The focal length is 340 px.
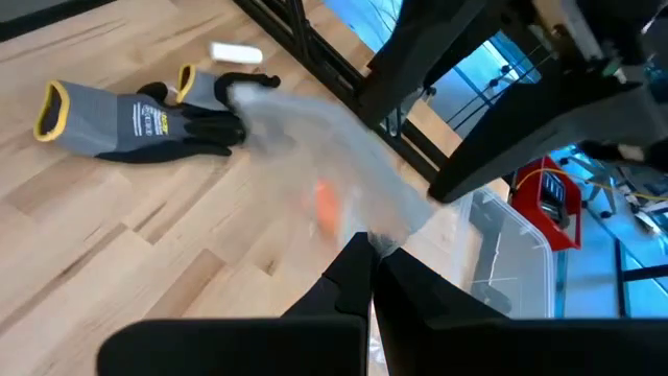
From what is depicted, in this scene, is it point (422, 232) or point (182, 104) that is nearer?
point (182, 104)

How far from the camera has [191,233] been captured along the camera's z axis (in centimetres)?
40.0

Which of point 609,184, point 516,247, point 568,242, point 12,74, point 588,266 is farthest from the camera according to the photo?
point 609,184

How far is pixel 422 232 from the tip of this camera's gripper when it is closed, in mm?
514

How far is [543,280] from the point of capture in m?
0.506

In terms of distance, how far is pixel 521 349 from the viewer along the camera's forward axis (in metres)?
0.035

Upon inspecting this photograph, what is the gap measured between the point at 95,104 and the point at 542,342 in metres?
0.440

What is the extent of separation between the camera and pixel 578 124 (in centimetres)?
12.2

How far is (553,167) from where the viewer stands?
2.478m

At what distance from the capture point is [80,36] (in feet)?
1.386

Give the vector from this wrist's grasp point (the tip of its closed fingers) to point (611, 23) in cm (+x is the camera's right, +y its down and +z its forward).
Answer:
(8.8, -7.9, 1.3)

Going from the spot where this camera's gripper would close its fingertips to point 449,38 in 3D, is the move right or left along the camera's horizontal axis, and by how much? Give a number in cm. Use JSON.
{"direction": "right", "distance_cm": 2.4}

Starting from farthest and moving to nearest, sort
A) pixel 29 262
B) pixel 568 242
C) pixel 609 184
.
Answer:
1. pixel 609 184
2. pixel 568 242
3. pixel 29 262

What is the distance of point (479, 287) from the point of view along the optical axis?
615 millimetres

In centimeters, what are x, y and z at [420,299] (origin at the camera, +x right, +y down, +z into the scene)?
(1.5, 2.1, 6.4)

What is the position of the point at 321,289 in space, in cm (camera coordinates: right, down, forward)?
(-0.4, 2.0, 6.9)

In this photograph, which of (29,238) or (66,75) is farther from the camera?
(66,75)

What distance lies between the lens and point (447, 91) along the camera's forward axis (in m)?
2.494

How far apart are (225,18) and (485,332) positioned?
0.634 m

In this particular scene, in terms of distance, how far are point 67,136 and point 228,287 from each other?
0.752 feet

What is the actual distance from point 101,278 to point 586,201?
11.968ft

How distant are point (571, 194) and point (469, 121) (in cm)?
93.0

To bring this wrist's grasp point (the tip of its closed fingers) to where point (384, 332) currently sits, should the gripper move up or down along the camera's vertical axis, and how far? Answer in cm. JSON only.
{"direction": "down", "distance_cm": 1.8}

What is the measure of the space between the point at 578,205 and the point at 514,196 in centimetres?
56.0

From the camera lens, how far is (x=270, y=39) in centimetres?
59.2

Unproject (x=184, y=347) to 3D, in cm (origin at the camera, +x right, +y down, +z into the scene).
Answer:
(-1.6, 1.6, 3.5)
